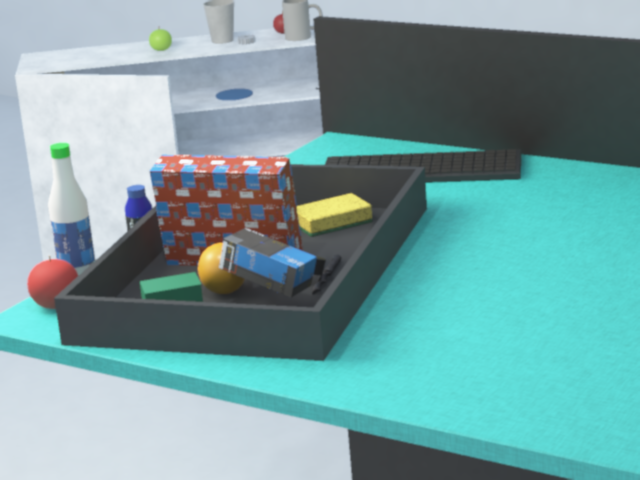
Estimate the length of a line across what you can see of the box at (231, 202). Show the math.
Physical span ≈ 22.2 cm
Edges: (157, 213), (294, 194)
Apparent span = √((294 - 157)² + (213 - 194)²) = 138 px
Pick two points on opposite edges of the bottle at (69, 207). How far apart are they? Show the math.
Physical span ≈ 6.0 cm
Edges: (49, 211), (87, 205)
Apparent span = √((87 - 49)² + (211 - 205)²) = 38 px
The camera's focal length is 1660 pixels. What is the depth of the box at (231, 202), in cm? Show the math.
Depth = focal length × physical span / apparent span = 1660 × 22.2 / 138 = 267.0 cm
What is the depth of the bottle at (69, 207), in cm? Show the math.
Depth = focal length × physical span / apparent span = 1660 × 6.0 / 38 = 262.1 cm
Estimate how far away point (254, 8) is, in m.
6.033
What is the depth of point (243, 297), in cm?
252.0
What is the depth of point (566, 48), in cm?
292.4
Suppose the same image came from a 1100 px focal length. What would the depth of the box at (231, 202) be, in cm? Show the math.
Depth = focal length × physical span / apparent span = 1100 × 22.2 / 138 = 177.0 cm
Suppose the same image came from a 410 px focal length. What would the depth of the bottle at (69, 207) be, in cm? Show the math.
Depth = focal length × physical span / apparent span = 410 × 6.0 / 38 = 64.7 cm
